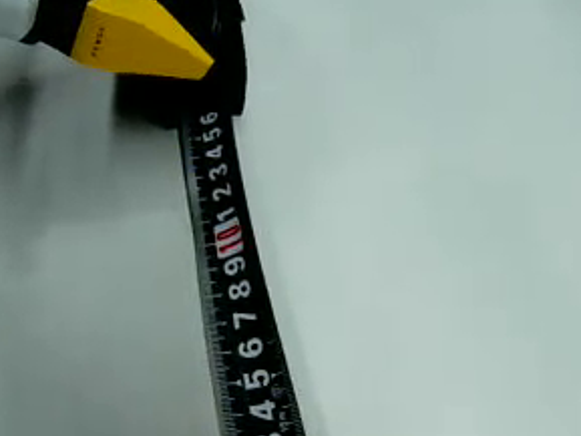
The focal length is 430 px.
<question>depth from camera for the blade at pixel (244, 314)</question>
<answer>About 125 mm.</answer>
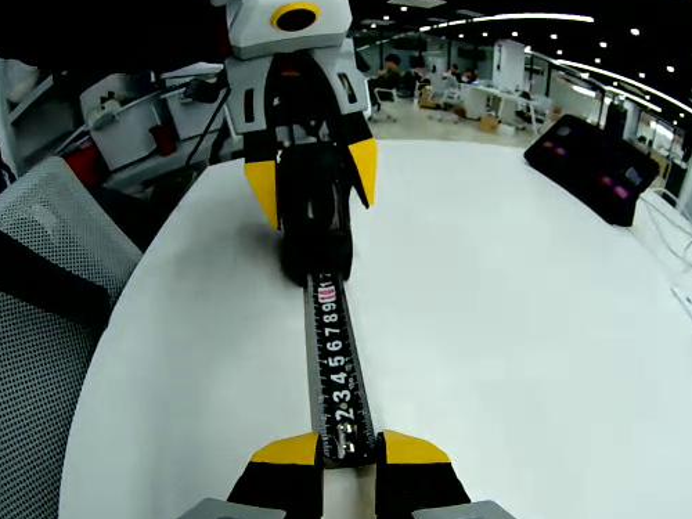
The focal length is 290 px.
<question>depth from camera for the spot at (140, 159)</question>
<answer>About 985 mm.</answer>
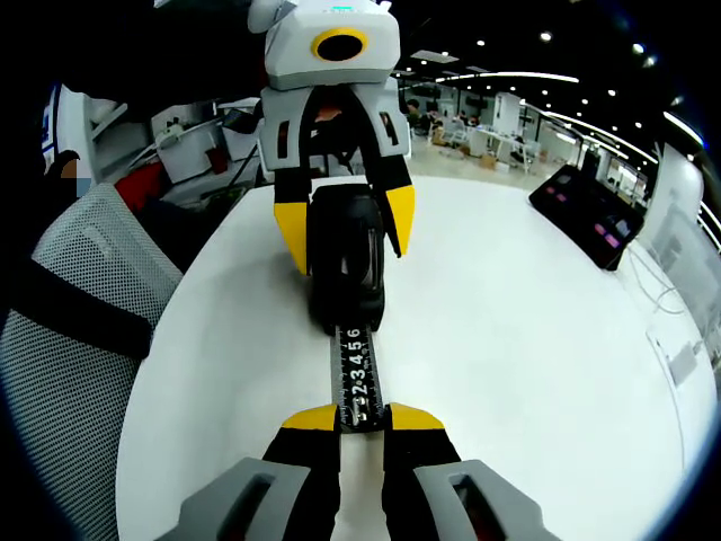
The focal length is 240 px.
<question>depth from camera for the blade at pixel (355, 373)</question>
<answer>About 134 mm.</answer>
